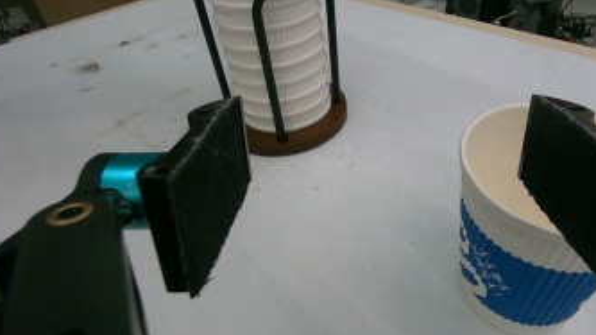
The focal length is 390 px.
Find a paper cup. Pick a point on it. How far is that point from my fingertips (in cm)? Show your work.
Where the fingertips would meet: pixel (384, 170), depth ≈ 11.2 cm
Paper cup: pixel (528, 282), depth ≈ 15.1 cm
Ahead = object depth - fingertip depth = 15.1 - 11.2 = 3.9 cm
Right of the fingertips ≈ 6.0 cm
Down from the fingertips ≈ 4.7 cm
Total distance = sqrt(ahead^2 + right^2 + down^2) = sqrt(3.9^2 + 6.0^2 + 4.7^2) = 8.6 cm
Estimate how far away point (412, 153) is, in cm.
29.6
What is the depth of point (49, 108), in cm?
37.5
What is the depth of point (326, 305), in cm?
20.4
